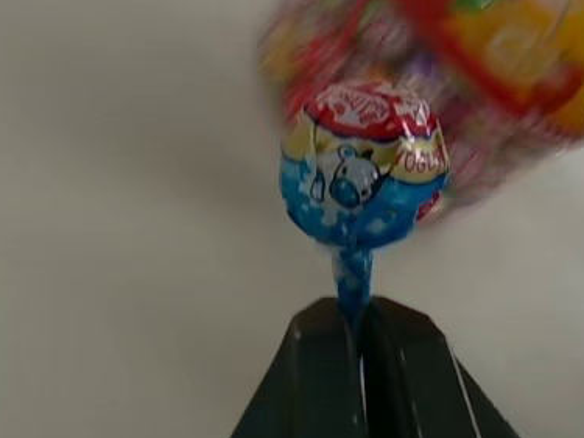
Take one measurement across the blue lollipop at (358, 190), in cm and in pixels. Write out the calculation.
True span ≈ 2.5 cm
Edges: (283, 139), (411, 227)
Apparent span = √((411 - 283)² + (227 - 139)²) = 155 px
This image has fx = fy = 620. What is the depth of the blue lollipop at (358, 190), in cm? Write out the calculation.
Depth = focal length × true span / apparent span = 620 × 2.5 / 155 = 10.0 cm
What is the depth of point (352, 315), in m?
0.10
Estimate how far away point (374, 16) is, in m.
0.21
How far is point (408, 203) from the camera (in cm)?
9.2
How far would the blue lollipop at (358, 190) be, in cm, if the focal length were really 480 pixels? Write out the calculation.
Depth = focal length × true span / apparent span = 480 × 2.5 / 155 = 7.7 cm
